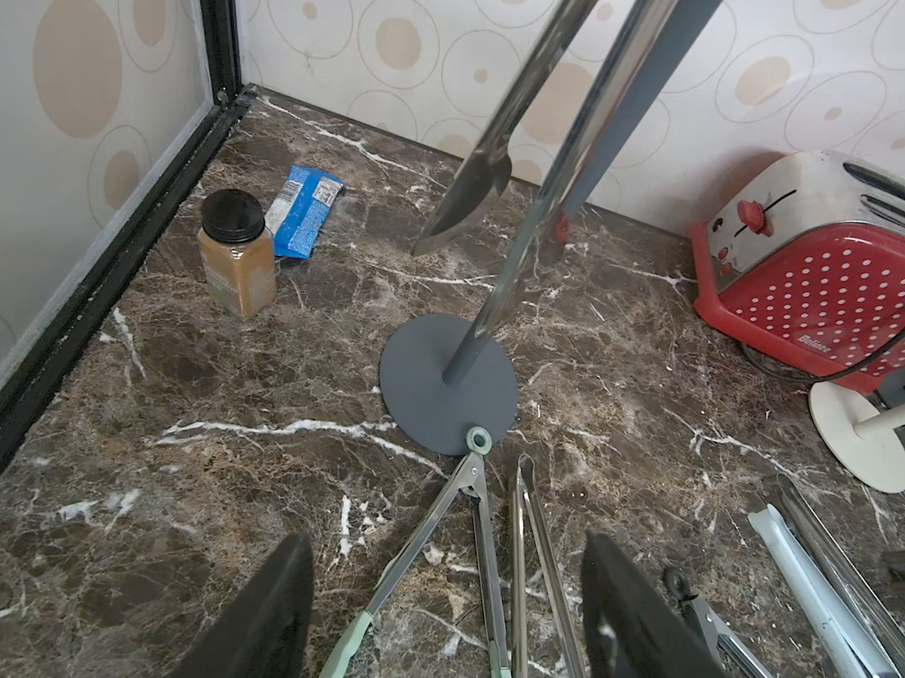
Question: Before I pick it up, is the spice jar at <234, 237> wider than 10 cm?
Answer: no

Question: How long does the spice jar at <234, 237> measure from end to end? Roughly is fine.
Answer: Approximately 10 cm.

